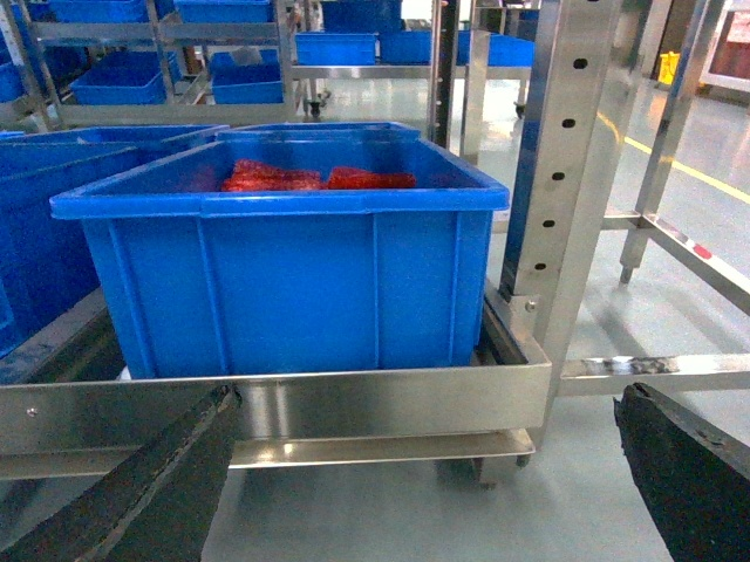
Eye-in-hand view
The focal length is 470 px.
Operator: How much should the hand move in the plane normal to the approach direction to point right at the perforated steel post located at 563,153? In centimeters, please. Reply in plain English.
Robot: The alignment correction needed for the perforated steel post located at 563,153 in gripper coordinates is 15.5 cm to the right and 3.8 cm down.
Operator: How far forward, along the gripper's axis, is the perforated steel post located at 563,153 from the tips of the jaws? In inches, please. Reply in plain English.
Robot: Depth-wise, along the approach, the perforated steel post located at 563,153 lies in front of the fingers by 14.7 in.
